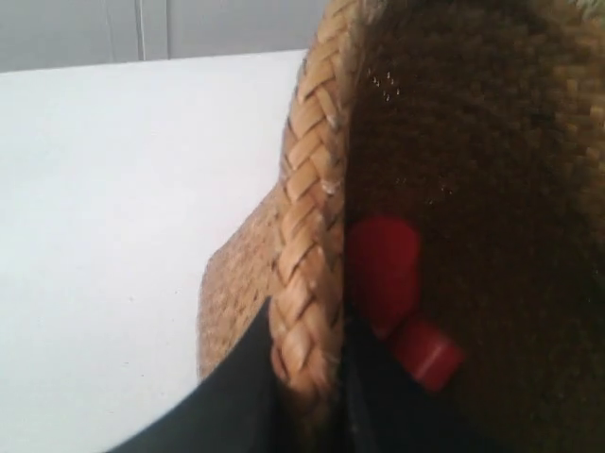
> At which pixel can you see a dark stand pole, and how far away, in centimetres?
This image doesn't seem to have a dark stand pole in it.
> The spot at pixel column 147, row 286 — depth in centimetres? No need to be exact. Tell me briefly.
44 centimetres, roughly.
> Need depth of the bare white tabletop at column 104, row 245 from the camera. Use centimetres. No need to be exact. Tell me briefly.
46 centimetres.
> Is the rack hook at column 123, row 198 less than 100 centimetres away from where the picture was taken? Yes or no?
I can't answer that: there isn't a rack hook in the photo.
